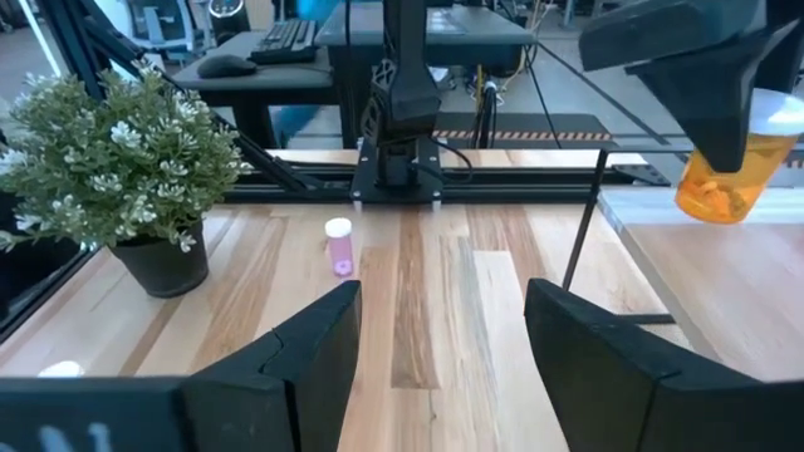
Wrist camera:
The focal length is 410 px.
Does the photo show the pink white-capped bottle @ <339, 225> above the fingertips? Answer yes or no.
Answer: Yes.
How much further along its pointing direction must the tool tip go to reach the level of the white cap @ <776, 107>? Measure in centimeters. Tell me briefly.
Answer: The white cap @ <776, 107> is 12.4 cm ahead.
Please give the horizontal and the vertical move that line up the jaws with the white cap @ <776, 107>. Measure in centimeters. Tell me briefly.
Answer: 18.3 cm right and 4.1 cm up, then it's aligned.
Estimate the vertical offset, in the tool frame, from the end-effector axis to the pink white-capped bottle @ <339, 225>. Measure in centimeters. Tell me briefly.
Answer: It's 9.1 cm down.
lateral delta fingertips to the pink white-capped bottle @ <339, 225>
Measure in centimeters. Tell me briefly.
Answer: 8.2 cm left or so.
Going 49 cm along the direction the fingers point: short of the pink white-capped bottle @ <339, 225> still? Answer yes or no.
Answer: No
